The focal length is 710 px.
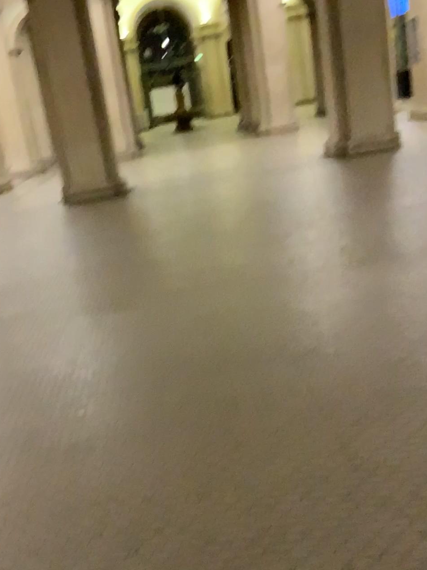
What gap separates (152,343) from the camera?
13.4ft

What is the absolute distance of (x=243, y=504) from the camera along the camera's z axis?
2.33m

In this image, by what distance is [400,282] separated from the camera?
14.8ft

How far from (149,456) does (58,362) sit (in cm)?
143

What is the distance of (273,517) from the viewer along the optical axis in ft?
7.34

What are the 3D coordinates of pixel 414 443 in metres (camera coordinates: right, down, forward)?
(0.71, 0.56, 2.57)

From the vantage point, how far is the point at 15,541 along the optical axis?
2308mm

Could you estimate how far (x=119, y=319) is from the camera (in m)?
4.64

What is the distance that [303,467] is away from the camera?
2.51m

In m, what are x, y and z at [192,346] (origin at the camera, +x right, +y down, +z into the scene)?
(-0.11, 0.34, 3.93)

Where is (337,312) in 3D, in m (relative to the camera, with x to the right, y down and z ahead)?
(0.71, 0.16, 4.14)

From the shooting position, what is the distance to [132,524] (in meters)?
2.31

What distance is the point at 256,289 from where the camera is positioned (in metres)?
4.83
